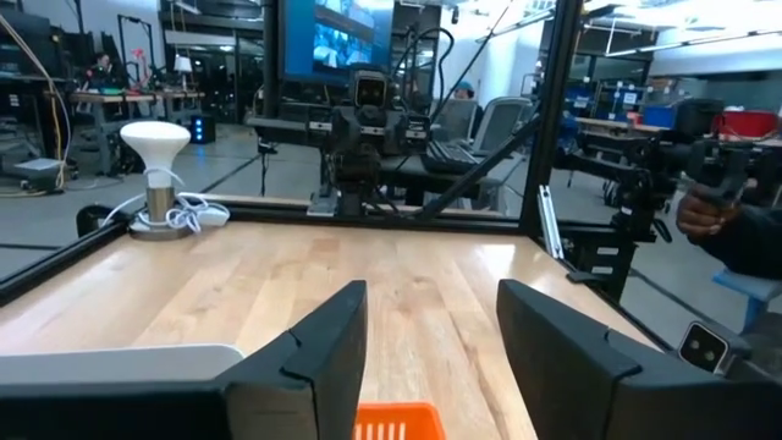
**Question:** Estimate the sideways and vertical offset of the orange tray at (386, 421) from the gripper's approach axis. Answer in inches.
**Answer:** You'd move 0.6 in left and 6.0 in down.

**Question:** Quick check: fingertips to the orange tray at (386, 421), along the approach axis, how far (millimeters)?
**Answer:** About 100 mm, forward only.

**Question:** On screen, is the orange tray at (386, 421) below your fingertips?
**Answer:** Yes.

